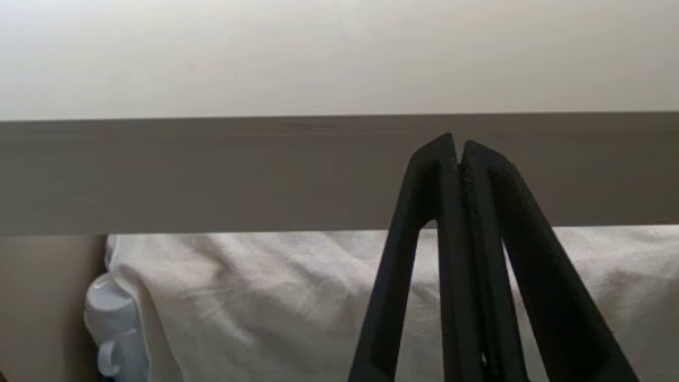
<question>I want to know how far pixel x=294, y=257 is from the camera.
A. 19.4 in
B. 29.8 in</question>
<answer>B</answer>
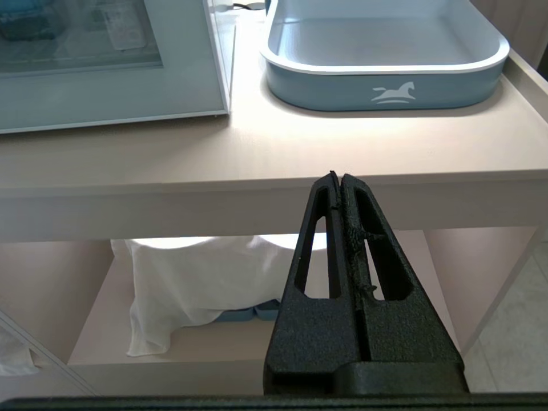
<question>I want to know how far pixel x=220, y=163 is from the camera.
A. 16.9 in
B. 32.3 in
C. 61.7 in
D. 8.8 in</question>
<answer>A</answer>
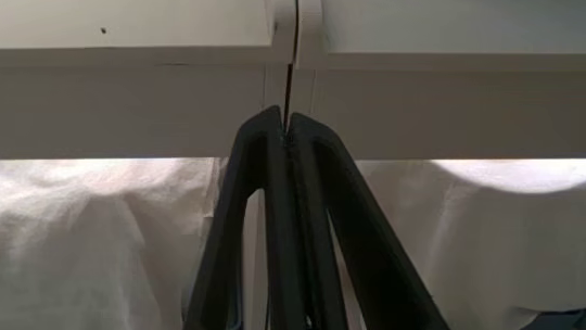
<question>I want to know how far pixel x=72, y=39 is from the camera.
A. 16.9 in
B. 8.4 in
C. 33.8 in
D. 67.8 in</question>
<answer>A</answer>
